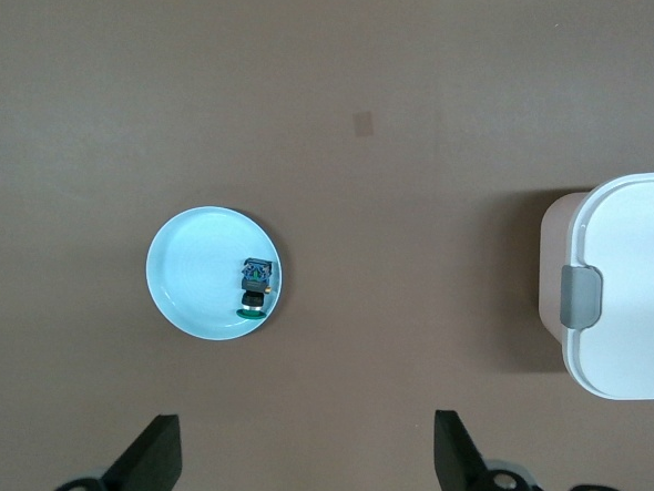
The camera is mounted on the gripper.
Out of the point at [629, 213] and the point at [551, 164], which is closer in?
point at [629, 213]

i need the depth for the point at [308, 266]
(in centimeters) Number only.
58.9

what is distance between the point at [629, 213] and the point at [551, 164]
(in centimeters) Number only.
16.3

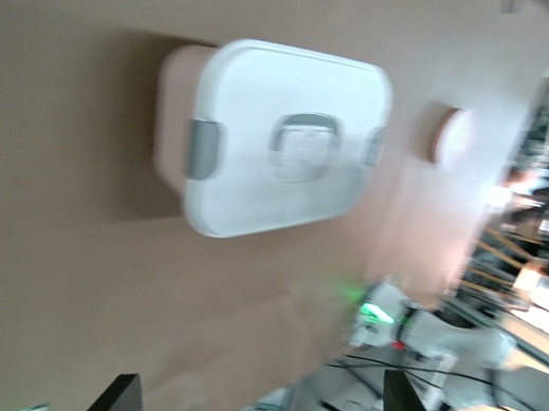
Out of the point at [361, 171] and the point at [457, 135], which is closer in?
point at [361, 171]

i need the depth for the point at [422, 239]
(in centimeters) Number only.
133.1

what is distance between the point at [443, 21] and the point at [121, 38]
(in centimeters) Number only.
72.9

